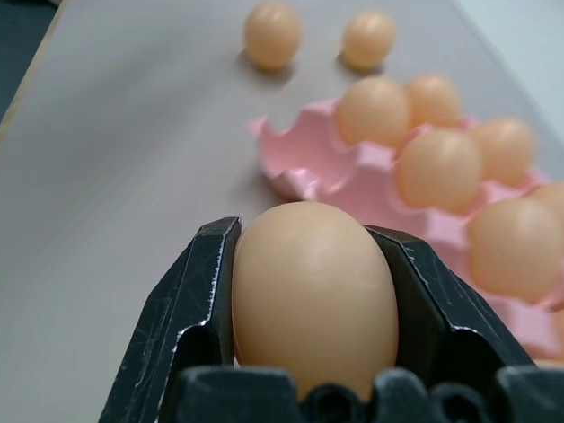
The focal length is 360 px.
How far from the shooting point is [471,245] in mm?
147

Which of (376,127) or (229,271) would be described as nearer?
(229,271)

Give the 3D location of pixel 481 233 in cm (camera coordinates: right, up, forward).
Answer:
(8.3, -0.9, 14.7)

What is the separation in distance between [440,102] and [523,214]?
8.1cm

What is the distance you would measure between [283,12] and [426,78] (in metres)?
0.10

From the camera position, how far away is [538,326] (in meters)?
0.13

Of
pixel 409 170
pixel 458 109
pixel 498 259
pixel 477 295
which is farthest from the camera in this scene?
pixel 458 109

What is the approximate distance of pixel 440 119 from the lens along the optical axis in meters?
0.20

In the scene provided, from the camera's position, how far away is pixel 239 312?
74 millimetres

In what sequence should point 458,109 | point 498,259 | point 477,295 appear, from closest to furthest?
point 477,295
point 498,259
point 458,109

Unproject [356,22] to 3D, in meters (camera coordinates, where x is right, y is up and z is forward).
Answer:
(0.055, 0.140, 0.261)

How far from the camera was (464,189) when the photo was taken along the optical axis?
0.16m

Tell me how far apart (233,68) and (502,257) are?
194mm

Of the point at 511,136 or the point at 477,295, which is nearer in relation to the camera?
the point at 477,295

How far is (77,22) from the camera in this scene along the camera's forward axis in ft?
0.76

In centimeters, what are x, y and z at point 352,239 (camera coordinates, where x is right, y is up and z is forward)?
(1.6, -0.6, 8.0)

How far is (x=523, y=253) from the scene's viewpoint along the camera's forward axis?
0.454ft

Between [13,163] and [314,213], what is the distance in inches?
5.87

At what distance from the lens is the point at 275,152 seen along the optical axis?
7.09 inches

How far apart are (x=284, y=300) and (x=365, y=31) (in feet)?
0.80

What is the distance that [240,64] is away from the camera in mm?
244

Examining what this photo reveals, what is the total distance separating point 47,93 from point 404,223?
0.642 feet

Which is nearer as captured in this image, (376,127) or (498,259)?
(498,259)
